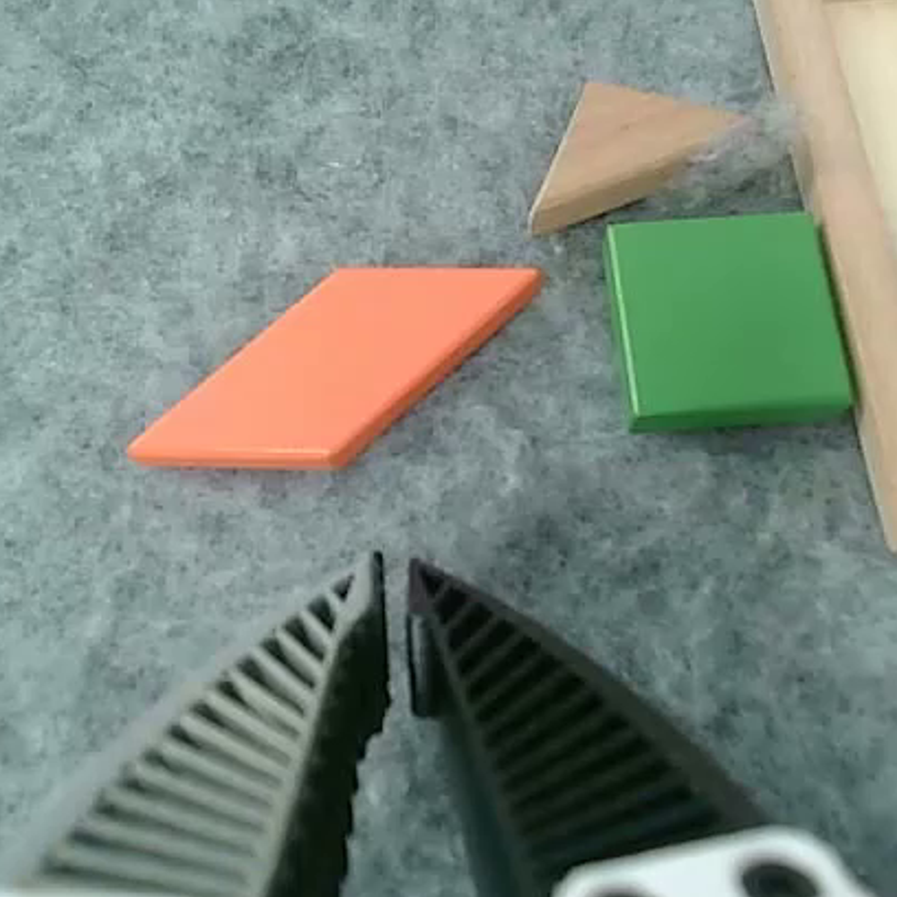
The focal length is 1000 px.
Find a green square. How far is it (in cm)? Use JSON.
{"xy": [724, 319], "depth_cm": 15.5}
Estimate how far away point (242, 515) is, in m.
0.156
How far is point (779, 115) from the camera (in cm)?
17.2
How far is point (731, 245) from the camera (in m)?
0.158
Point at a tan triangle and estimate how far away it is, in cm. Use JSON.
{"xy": [625, 148], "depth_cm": 17.3}
